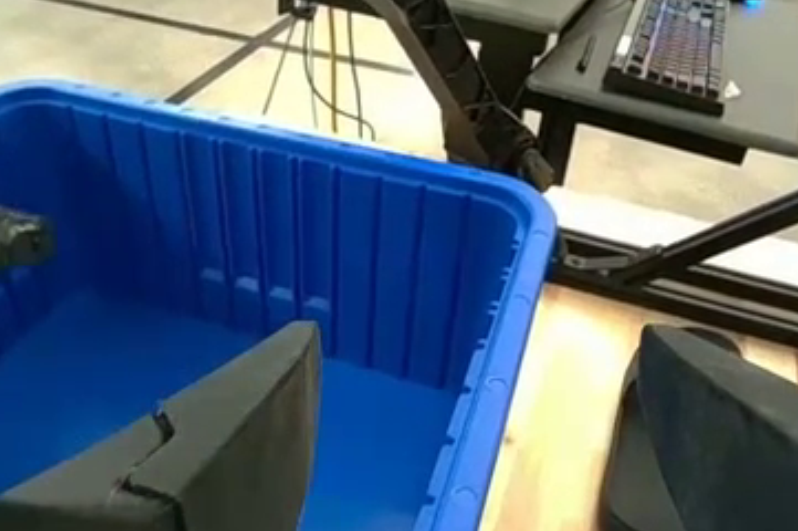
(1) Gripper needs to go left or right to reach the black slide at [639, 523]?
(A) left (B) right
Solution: B
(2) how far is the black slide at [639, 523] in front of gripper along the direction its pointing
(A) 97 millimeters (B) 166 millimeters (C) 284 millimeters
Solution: C
